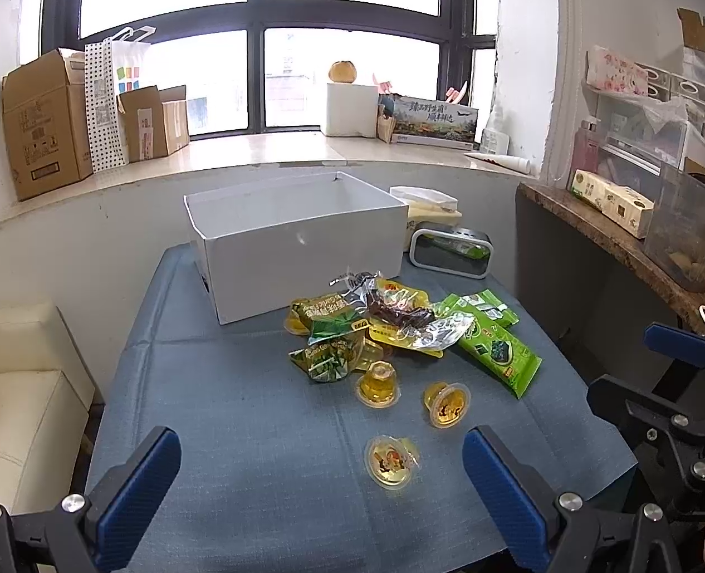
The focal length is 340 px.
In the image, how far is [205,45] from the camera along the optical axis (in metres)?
0.895

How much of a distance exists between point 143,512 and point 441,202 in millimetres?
600

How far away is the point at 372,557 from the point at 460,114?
1.152m

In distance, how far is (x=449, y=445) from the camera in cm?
28.9

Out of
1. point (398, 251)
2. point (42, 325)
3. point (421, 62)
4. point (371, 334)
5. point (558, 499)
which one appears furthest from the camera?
point (421, 62)

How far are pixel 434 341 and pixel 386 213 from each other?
0.201 m

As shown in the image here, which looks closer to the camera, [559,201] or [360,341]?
[360,341]

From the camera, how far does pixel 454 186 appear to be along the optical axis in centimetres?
78.4

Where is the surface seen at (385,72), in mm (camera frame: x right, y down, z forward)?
(140, -818, 1116)

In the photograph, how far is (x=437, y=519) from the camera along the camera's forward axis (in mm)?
225

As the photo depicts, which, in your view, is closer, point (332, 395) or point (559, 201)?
point (332, 395)

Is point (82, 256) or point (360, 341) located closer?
point (360, 341)

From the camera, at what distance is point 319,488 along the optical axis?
0.803 ft

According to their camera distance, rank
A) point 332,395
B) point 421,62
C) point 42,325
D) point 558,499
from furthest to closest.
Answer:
point 421,62 → point 42,325 → point 332,395 → point 558,499

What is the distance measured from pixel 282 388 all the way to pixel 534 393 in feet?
0.949

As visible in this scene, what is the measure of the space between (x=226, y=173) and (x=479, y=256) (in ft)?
1.653

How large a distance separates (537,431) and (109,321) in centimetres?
91.9

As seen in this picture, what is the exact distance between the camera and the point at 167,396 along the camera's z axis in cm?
30.7

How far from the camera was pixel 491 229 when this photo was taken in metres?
0.875

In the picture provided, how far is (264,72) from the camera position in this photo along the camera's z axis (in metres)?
1.001

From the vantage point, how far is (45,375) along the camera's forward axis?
59.4cm

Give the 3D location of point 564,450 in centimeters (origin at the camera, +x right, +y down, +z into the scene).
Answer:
(22.9, 16.2, 27.9)

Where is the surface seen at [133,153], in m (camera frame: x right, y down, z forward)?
(-0.601, -0.398, 0.771)
